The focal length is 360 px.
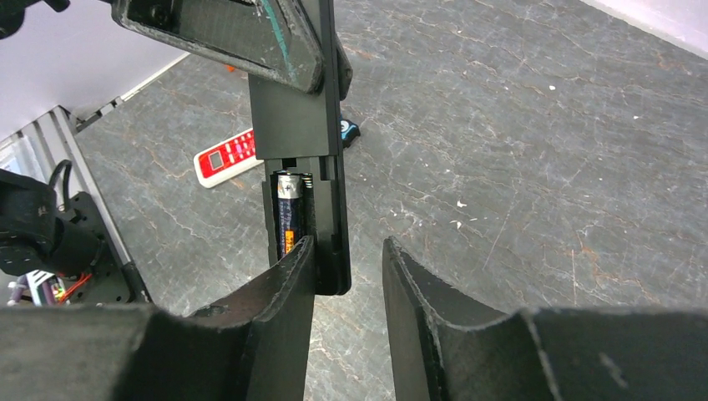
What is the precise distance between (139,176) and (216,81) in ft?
0.62

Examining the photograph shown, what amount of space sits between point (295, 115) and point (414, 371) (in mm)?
96

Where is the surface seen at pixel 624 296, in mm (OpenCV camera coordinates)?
(264, 91, 346)

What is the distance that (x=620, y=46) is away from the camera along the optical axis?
466mm

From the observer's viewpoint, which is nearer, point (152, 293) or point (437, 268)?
point (437, 268)

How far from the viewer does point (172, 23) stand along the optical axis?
0.14 metres

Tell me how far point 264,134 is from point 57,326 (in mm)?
116

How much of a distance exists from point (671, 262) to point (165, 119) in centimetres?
66.4

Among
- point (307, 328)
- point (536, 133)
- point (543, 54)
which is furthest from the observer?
point (543, 54)

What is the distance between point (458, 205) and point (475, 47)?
24.7 centimetres

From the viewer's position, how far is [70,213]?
487 millimetres

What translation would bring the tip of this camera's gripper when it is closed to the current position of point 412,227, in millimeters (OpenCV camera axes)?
(70, 13, 263)

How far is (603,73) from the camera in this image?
45.3 cm

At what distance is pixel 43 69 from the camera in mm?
567

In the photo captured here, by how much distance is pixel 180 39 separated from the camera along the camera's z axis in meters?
0.14

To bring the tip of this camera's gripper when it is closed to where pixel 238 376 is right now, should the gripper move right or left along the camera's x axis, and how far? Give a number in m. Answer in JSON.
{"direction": "left", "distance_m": 0.016}

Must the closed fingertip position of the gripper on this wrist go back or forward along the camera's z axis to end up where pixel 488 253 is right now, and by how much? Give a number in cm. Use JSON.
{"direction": "forward", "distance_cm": 23.6}

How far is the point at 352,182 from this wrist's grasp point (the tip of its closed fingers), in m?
0.30

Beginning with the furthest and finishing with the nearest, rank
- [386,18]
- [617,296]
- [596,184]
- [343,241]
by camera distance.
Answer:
[386,18], [596,184], [617,296], [343,241]

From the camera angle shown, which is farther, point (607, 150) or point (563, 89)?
point (563, 89)

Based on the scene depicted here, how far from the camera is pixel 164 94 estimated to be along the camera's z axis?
0.58 m

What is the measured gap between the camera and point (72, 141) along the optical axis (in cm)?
57.2

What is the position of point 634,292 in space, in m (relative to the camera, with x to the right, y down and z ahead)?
(0.273, 0.088, 0.346)

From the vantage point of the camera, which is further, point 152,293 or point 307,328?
point 152,293

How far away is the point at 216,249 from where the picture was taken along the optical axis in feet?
1.46

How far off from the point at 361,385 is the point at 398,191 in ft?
0.70

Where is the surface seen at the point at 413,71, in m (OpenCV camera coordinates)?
(0.087, -0.184, 0.509)
